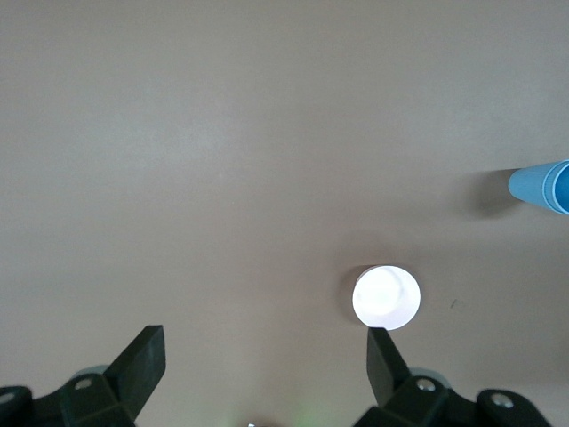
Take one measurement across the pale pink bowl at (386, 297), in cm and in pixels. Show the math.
Real span: about 12.3 cm
Opposite edges: (353, 291), (420, 303)
Apparent span = sqrt((420 - 353)^2 + (303 - 291)^2) = 68 px
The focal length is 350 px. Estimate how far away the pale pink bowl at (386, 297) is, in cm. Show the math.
Depth = focal length * real span / apparent span = 350 * 12.3 / 68 = 63.3 cm
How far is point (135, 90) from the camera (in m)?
0.603
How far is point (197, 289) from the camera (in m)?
0.649
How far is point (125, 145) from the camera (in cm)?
61.6
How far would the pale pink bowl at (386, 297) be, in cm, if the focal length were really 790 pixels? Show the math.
Depth = focal length * real span / apparent span = 790 * 12.3 / 68 = 142.9 cm
